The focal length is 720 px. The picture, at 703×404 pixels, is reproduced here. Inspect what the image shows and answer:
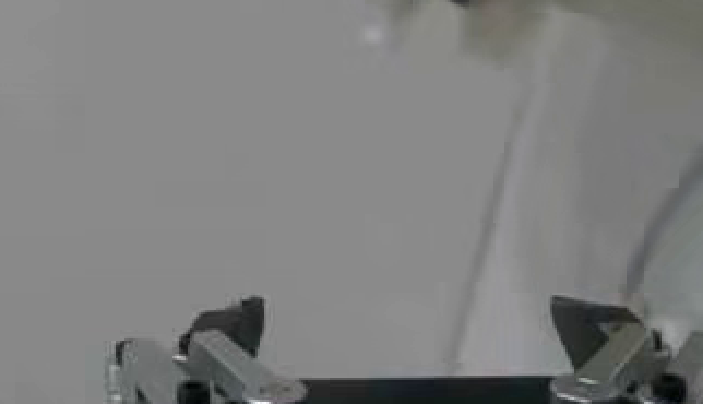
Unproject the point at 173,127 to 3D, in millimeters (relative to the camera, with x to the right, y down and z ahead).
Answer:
(-168, -71, 680)

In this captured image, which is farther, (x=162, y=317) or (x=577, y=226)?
(x=162, y=317)

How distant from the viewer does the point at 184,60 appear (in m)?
0.664

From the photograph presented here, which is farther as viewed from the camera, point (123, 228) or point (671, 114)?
point (123, 228)

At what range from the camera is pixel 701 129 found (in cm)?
39.6

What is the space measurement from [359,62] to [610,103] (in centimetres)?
25.4

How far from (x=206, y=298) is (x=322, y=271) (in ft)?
0.386

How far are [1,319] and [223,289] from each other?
218 mm

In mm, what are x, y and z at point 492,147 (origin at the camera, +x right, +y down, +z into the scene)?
(141, -55, 711)

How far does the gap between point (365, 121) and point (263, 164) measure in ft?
0.353

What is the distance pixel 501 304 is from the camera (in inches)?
25.13

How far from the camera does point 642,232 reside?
43.5 centimetres

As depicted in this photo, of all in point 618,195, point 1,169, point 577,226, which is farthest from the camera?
point 1,169

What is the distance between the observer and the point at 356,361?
0.758 metres

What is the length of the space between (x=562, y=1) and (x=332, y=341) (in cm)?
48.5

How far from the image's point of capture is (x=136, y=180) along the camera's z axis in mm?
691

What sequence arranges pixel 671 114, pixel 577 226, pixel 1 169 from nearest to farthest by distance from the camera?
pixel 671 114
pixel 577 226
pixel 1 169

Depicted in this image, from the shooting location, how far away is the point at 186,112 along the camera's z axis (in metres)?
0.677

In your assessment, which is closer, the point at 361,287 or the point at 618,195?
the point at 618,195

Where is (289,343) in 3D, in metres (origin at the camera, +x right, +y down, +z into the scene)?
(-0.063, 0.143, 0.747)

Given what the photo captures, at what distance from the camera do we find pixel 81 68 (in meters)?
0.660

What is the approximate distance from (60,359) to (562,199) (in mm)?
512

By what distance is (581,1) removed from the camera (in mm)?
346
